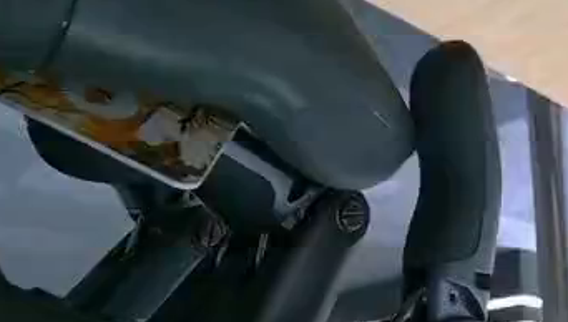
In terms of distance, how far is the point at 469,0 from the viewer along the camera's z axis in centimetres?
23.6

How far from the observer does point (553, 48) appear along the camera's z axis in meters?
0.257

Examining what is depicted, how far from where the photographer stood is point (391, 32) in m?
1.548

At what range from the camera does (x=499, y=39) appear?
10.03 inches

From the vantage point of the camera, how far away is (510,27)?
247 mm

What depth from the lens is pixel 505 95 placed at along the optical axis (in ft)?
5.686

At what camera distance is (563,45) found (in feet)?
0.832

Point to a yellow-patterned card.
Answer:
[103,118]
